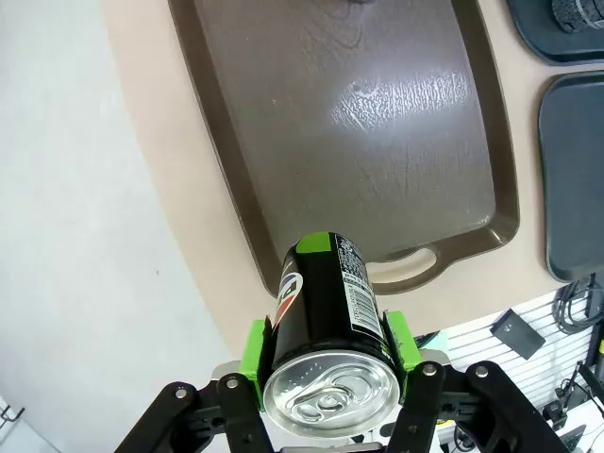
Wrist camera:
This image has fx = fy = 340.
Operator: The dark drink can at pixel column 330, row 306 — depth? Use centimeters. Round it. Spell it out.
Robot: Thirteen centimetres.
Operator: Could you estimate how far the point at column 163, row 161 is from the camera? Use centimeters. Round it. Spell it out.
Robot: Thirty-five centimetres.
Operator: Is the camera more than 16 centimetres away from the brown tray at pixel column 377, row 142?
Robot: Yes.
Operator: How much farther away does the point at column 451, row 175 sit than the point at column 304, row 417? Use centimeters. Round it. Spell it out.
Robot: Twenty-two centimetres.
Operator: Is the point at column 180, row 216 less than 18 centimetres from the camera?
Robot: No.
Operator: Please tell me the depth of the point at column 335, row 218 as seen from the camera. Use centimeters. Round it. Spell it out.
Robot: Thirty-six centimetres.
Operator: distance from camera to the point at column 132, row 96? Use centimeters. Round it. Spell it out.
Robot: Thirty-two centimetres.
